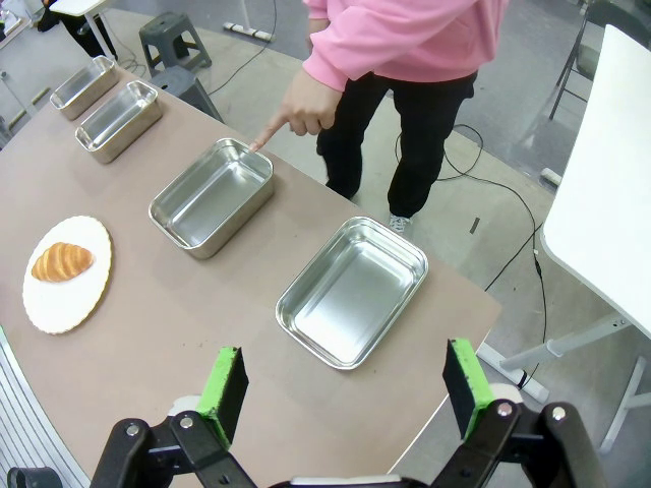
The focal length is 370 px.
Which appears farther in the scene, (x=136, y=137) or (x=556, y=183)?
(x=556, y=183)

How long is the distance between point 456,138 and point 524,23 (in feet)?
5.472

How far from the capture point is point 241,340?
0.479 meters

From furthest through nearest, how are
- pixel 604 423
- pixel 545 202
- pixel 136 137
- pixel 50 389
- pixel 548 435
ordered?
pixel 545 202 > pixel 604 423 > pixel 136 137 > pixel 50 389 > pixel 548 435

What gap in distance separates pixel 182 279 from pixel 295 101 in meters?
0.316

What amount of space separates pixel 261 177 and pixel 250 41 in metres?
2.211

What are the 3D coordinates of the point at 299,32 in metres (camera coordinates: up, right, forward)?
(1.543, -0.188, 2.264)

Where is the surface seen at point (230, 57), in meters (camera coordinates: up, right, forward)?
(1.316, -0.652, 2.198)

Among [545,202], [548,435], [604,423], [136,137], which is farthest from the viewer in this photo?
[545,202]

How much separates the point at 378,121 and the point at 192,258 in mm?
1551

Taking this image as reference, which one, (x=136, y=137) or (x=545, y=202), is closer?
(x=136, y=137)

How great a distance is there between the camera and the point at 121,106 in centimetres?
68.1

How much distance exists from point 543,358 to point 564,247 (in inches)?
23.55

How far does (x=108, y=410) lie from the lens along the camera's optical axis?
44.1 cm

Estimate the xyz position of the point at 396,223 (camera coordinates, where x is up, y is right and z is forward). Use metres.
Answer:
(0.115, 0.287, 1.487)

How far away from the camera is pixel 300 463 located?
40.6 centimetres

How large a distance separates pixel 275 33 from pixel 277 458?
262.7cm

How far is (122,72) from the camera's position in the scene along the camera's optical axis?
0.773 metres

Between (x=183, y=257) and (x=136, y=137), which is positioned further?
(x=136, y=137)

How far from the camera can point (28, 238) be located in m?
0.582

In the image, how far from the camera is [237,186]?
1.918 ft

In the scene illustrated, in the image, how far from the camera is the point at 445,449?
116.4cm

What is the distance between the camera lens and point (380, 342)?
46.8 centimetres
